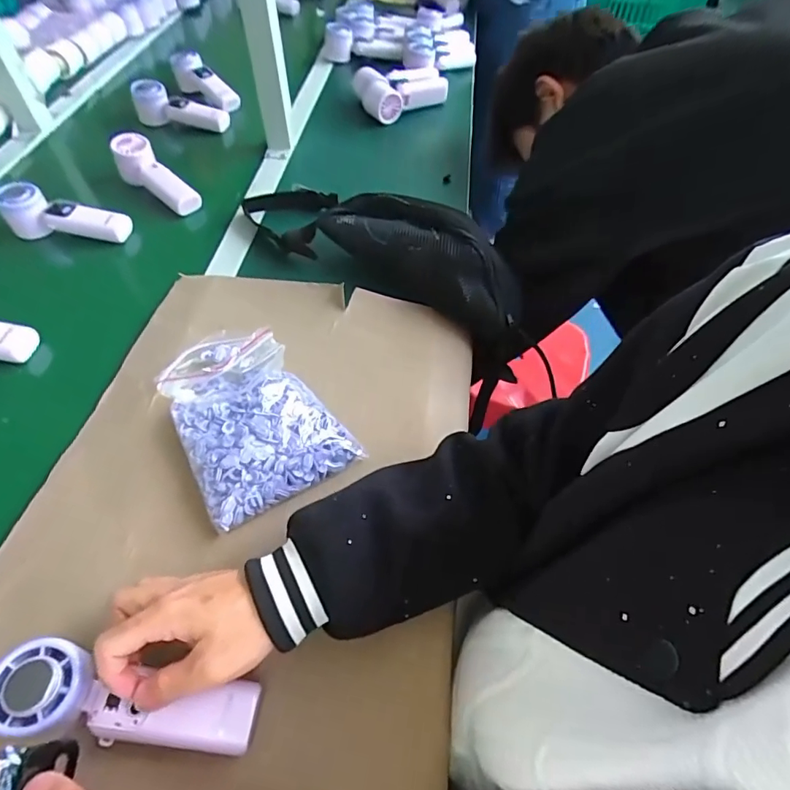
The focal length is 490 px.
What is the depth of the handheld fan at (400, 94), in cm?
91.6
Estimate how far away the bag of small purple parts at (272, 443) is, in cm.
48.4
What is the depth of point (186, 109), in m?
0.83
